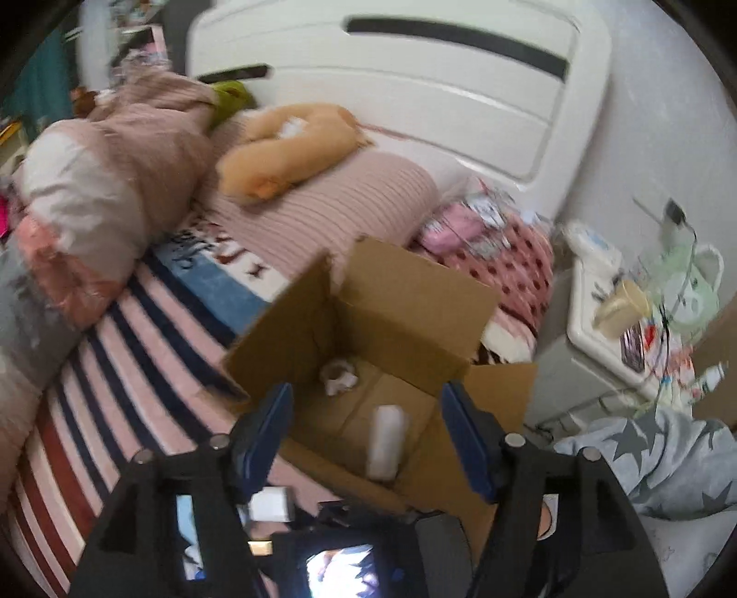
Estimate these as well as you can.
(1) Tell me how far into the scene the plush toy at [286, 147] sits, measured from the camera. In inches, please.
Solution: ~17 in
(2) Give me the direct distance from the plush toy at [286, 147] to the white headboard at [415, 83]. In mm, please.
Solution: ~348 mm
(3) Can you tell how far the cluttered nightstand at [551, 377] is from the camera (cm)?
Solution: ~53 cm
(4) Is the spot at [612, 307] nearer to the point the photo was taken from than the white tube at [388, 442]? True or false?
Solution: False
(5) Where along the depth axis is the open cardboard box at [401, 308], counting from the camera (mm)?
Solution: ~266 mm
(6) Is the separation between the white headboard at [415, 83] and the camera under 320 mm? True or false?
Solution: False
